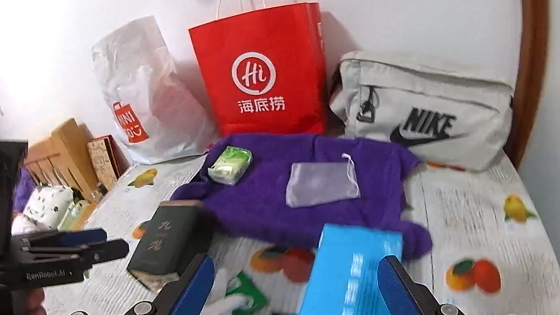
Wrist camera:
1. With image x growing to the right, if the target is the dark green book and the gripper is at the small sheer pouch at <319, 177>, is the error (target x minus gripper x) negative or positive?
Negative
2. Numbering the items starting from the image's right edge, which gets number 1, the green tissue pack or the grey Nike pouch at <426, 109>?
The grey Nike pouch
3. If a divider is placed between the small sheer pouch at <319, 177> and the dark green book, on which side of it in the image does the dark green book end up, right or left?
Left
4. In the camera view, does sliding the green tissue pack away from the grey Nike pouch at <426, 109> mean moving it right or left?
Left
